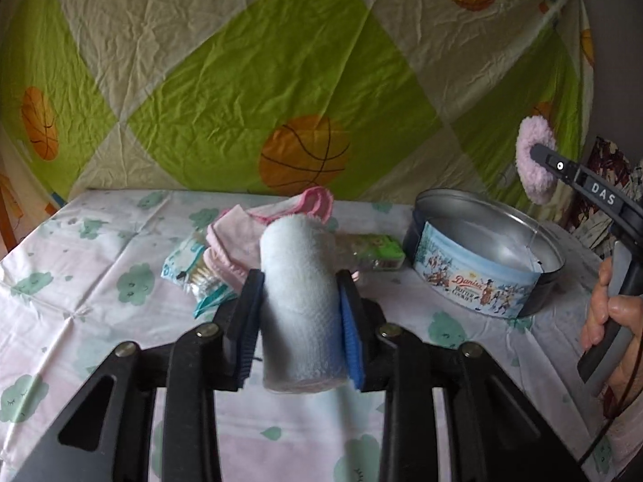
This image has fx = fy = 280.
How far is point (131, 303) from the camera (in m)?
0.231
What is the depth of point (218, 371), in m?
0.064
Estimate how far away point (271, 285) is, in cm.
10.2
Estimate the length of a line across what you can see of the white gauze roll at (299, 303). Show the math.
Real size ≈ 2.8 cm
Edge pixels: (263, 305), (339, 301)
Apparent size = √((339 − 263)² + (305 − 301)²) = 76 px
